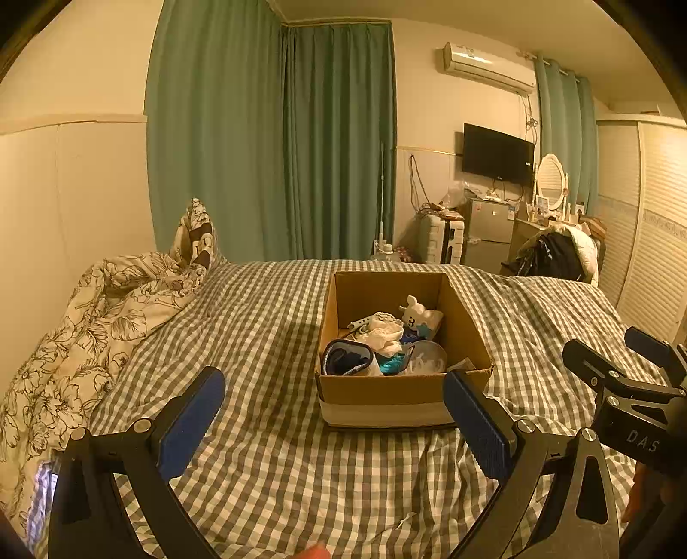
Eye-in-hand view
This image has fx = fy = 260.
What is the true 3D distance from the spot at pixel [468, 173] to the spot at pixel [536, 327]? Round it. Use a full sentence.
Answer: Measured point to point, the spot at pixel [468, 173] and the spot at pixel [536, 327] are 79 in apart.
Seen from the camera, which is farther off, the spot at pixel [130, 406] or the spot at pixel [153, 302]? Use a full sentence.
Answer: From the camera's viewpoint, the farther of the spot at pixel [130, 406] and the spot at pixel [153, 302] is the spot at pixel [153, 302].
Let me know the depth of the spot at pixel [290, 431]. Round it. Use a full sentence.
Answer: In this image, the depth of the spot at pixel [290, 431] is roughly 12 in.
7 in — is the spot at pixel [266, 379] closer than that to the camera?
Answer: No.
